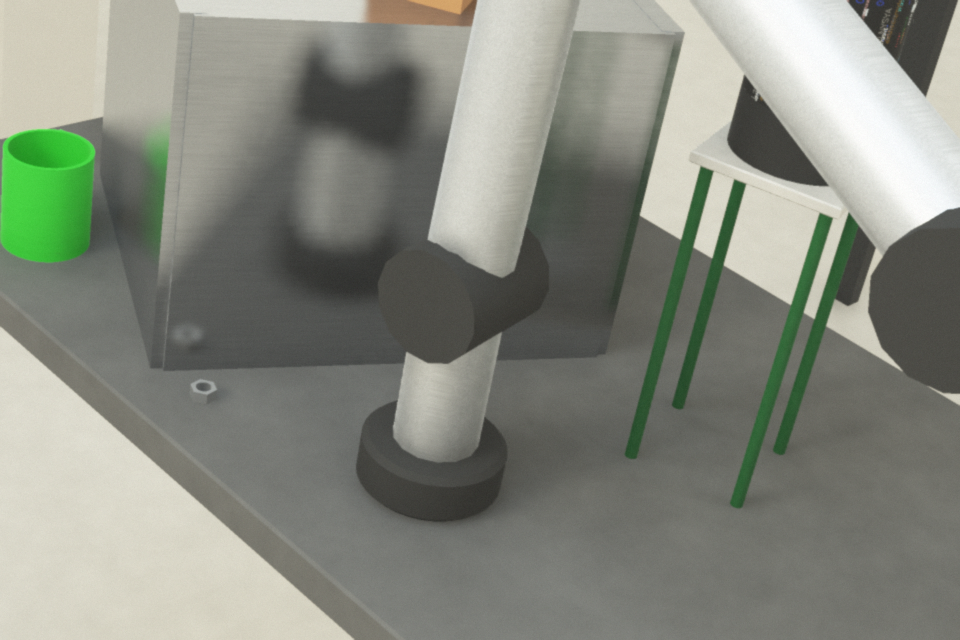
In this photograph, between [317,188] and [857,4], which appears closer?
[857,4]

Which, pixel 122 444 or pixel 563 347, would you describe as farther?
pixel 122 444

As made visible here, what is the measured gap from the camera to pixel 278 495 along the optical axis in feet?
3.581

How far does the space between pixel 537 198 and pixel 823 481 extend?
283mm

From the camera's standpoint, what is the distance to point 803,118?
76.3 centimetres

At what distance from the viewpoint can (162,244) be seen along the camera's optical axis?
1.135 m

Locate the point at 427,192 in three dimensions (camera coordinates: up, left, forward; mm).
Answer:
(87, 36, 1171)

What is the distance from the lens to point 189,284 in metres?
1.154

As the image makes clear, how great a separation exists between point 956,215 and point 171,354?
0.630 metres

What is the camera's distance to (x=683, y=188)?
11.253 feet

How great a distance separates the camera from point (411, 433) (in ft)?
3.567

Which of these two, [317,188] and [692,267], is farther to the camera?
[692,267]

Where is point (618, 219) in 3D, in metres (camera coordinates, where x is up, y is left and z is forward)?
(0.072, -0.099, 1.233)

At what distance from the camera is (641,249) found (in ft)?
4.779

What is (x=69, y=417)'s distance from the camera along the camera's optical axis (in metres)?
2.453

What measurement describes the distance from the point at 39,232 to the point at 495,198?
16.99 inches

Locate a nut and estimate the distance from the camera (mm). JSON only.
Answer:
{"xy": [203, 391], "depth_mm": 1159}

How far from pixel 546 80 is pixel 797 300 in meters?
0.236
